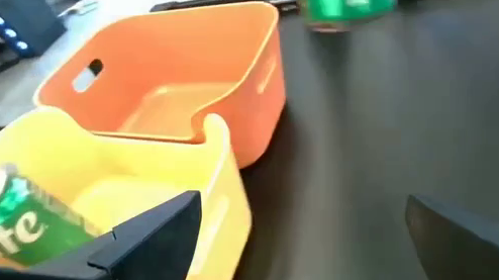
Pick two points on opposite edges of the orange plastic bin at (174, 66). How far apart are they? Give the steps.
Real size: about 28.1 cm
Edges: (84, 45), (284, 92)
Size in pixels = sqrt((284 - 84)^2 + (92 - 45)^2) = 205 px
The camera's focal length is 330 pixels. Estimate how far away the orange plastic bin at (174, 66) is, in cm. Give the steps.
Depth = focal length * real size / size in pixels = 330 * 28.1 / 205 = 45.2 cm
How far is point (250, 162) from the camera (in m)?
0.38
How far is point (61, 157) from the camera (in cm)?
38.8
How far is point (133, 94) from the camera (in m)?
0.51
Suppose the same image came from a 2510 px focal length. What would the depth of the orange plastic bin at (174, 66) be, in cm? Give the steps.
Depth = focal length * real size / size in pixels = 2510 * 28.1 / 205 = 344.1 cm
